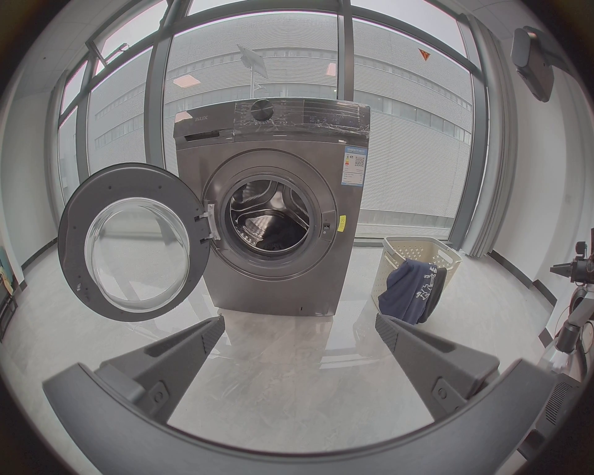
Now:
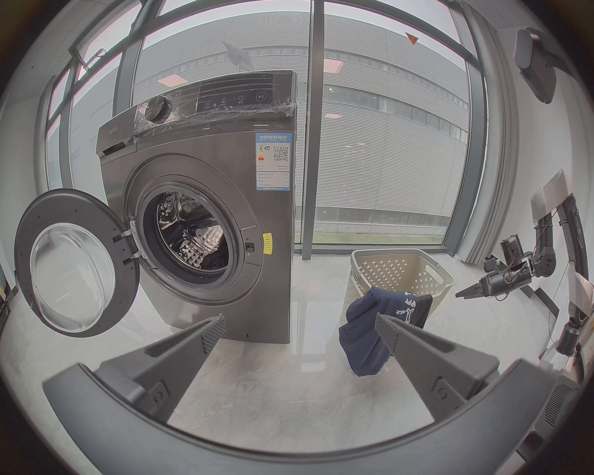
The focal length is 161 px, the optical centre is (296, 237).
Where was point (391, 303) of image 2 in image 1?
[421, 269]
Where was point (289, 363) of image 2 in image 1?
[337, 331]
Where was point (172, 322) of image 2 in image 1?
[223, 303]
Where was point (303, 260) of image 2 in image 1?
hidden
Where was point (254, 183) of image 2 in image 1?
[340, 179]
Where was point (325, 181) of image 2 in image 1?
hidden
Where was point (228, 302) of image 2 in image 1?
[295, 276]
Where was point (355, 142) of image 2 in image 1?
[376, 148]
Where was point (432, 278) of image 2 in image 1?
[443, 260]
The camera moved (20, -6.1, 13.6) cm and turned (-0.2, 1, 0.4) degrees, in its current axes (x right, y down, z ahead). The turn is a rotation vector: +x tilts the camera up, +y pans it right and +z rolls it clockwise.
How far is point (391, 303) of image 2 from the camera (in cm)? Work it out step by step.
Same point in image 1: (421, 269)
Lens distortion: too large to triangulate
Depth by eye ≈ 36.6 cm
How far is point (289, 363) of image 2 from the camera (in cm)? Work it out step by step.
Same point in image 1: (337, 331)
Lens distortion: too large to triangulate
Depth by eye ≈ 51.7 cm
